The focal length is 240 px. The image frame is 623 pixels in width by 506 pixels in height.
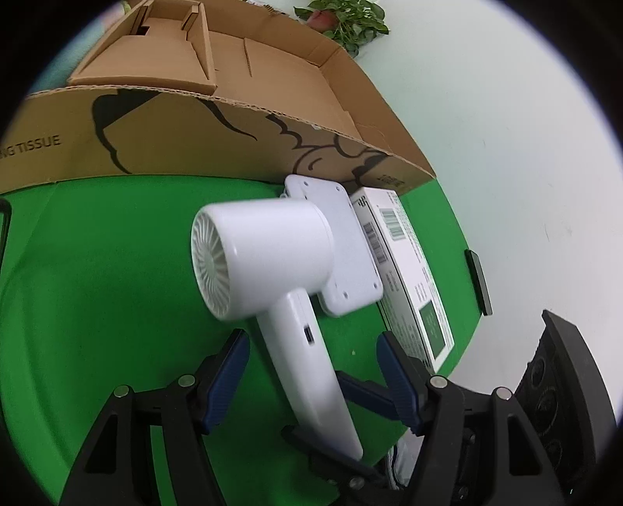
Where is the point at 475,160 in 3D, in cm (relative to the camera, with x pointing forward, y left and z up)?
(53.3, -48.0, 32.2)

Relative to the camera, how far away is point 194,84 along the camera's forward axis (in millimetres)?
79

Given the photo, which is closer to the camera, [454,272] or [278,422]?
[278,422]

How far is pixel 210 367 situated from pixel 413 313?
176mm

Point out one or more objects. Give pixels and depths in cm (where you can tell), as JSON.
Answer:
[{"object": "white hair dryer", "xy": [269, 265], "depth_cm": 10.1}, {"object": "cardboard insert", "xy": [156, 58]}]

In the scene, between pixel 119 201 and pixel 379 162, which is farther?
pixel 379 162

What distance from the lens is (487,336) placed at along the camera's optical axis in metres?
0.564

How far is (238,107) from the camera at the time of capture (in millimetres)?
94

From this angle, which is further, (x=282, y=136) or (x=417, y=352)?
(x=417, y=352)

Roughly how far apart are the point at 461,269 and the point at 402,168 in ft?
1.189

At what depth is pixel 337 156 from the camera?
0.552 ft

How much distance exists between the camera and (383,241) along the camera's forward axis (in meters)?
0.205

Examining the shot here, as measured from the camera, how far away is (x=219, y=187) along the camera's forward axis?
0.489 ft

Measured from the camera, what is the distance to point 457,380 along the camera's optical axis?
63.7cm

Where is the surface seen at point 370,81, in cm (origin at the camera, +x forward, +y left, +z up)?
(29.6, -9.4, 30.8)

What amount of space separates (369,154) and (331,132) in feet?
0.167

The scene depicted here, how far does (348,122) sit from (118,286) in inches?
14.37

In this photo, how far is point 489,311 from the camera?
0.474 metres
